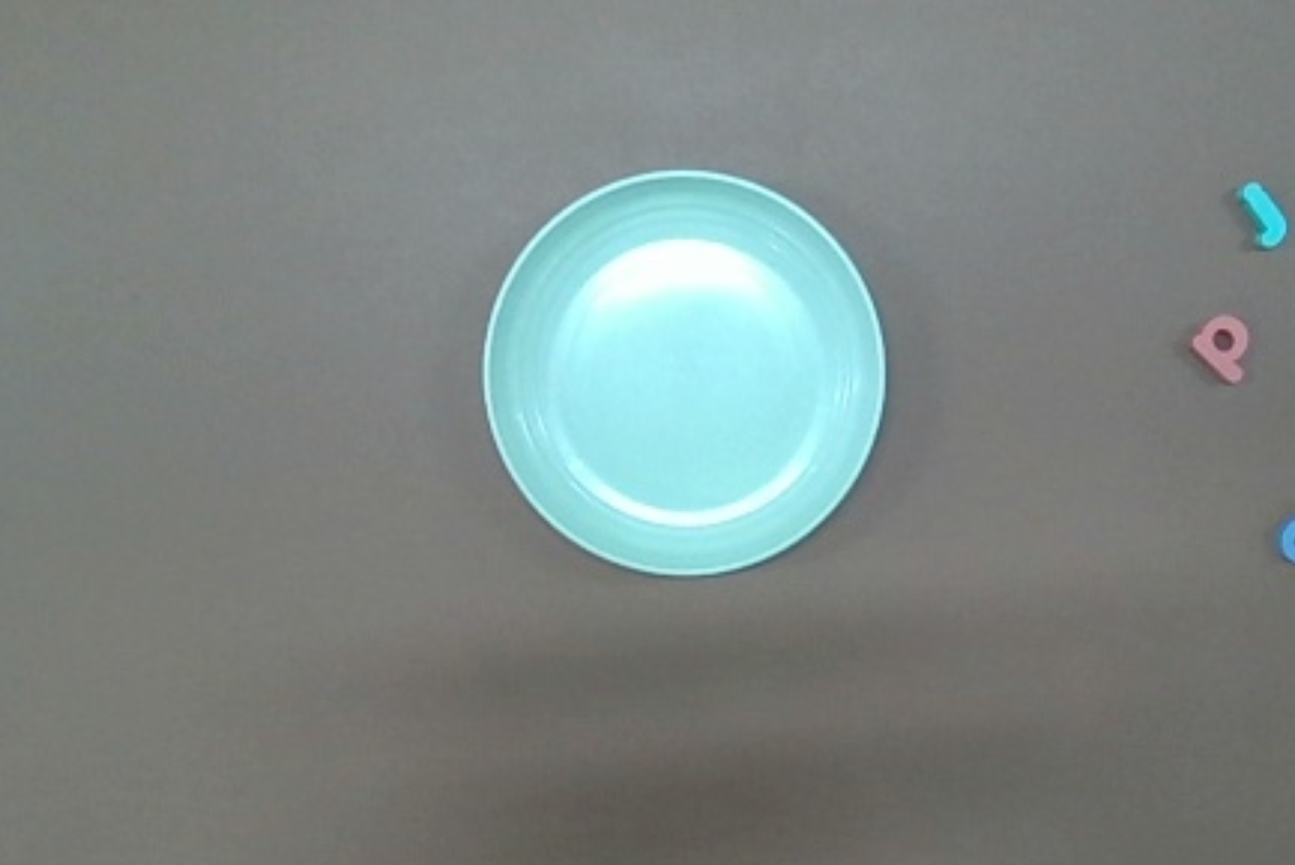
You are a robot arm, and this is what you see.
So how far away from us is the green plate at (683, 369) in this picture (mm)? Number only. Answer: 586
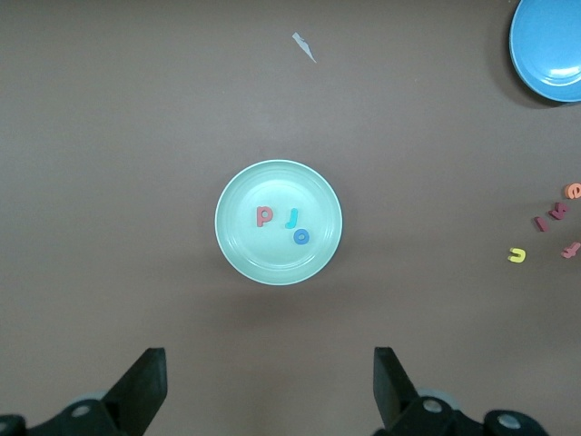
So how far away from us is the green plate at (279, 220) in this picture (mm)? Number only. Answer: 563
